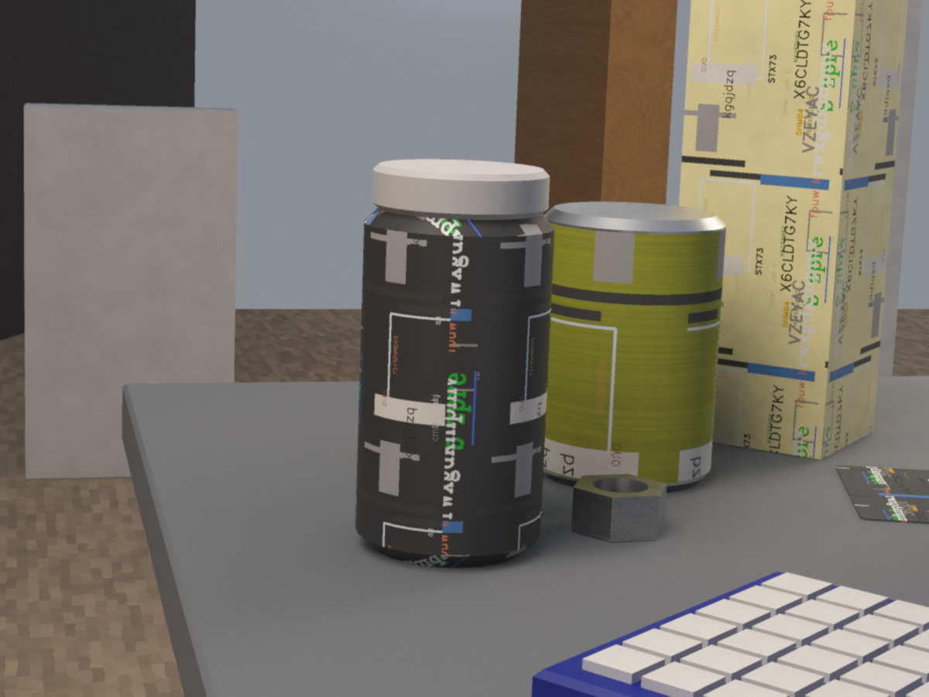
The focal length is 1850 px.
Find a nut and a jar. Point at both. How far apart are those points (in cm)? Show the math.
Nut: at (618, 508), depth ≈ 66.6 cm
Jar: at (454, 361), depth ≈ 61.2 cm
Offset across the image ≈ 8.0 cm
Depth offset = 66.6 - 61.2 = 5.4 cm
Total distance = √(offset across the image² + depth offset²) = √(8.0² + 5.4²) = 9.7 cm
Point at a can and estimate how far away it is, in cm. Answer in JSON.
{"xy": [633, 341], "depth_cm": 72.2}
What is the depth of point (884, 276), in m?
0.85
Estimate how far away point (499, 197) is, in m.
0.61
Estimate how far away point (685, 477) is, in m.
0.74
